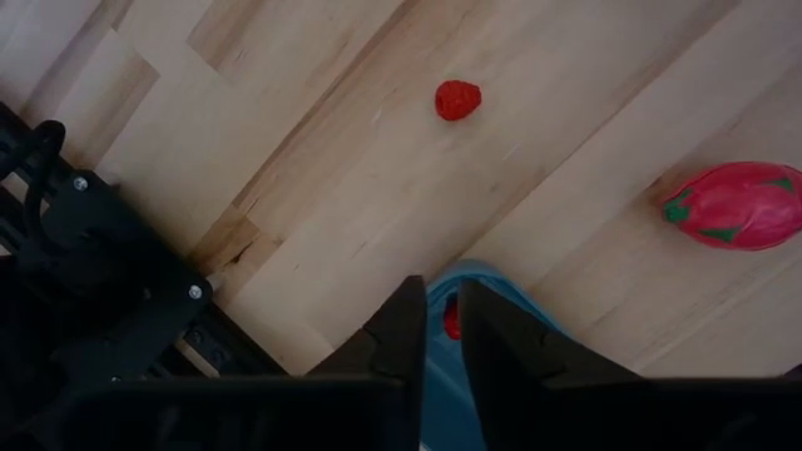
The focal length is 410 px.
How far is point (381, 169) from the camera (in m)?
0.265
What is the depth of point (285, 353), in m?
0.305
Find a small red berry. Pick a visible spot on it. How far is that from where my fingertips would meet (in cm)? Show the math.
Where the fingertips would meet: at (441, 300), depth ≈ 11.0 cm
Small red berry: at (458, 95), depth ≈ 23.4 cm
Forward = object depth - fingertip depth = 23.4 - 11.0 = 12.4 cm
Right of the fingertips ≈ 2.1 cm
Down from the fingertips ≈ -9.6 cm
Straight-line distance = sqrt(forward^2 + right^2 + down^2) = sqrt(12.4^2 + 2.1^2 + (-9.6)^2) = 15.8 cm
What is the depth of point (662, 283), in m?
0.254
